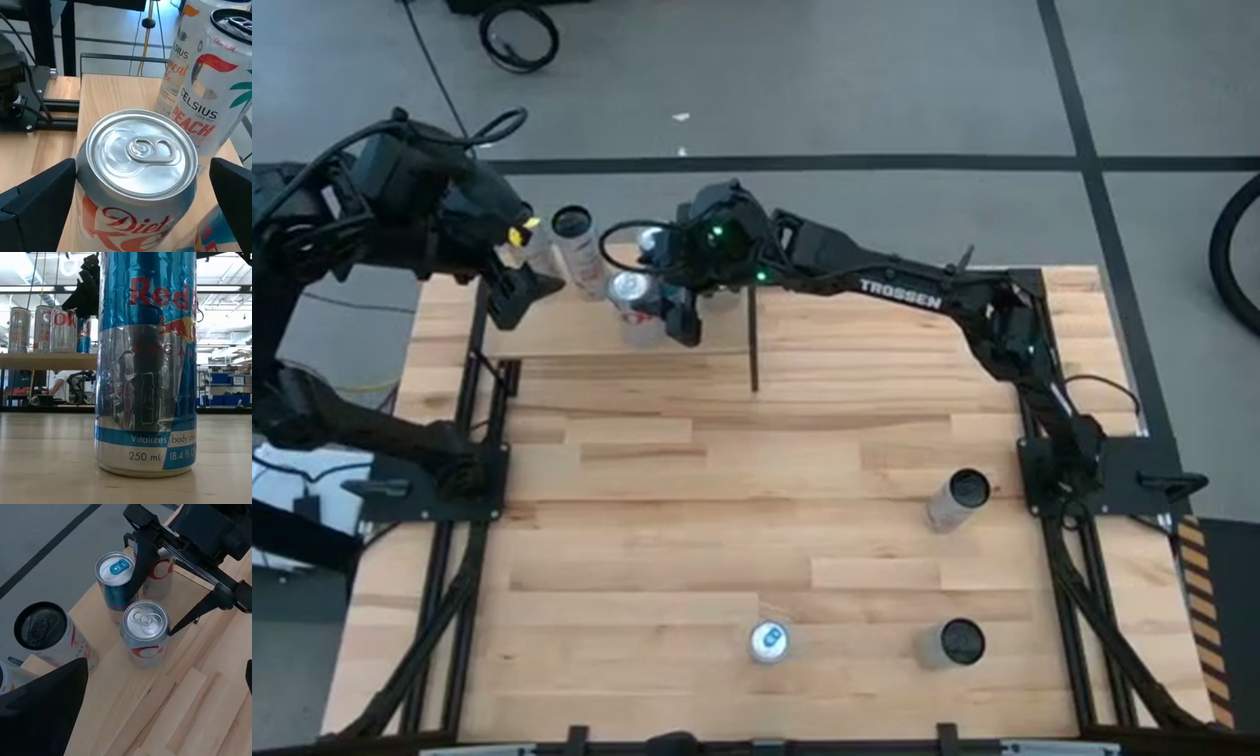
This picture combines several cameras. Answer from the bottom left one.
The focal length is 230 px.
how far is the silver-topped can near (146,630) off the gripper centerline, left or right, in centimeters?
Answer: Just about 1.9 cm to the left.
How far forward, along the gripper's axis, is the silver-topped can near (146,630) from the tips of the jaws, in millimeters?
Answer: About 155 mm, forward only.
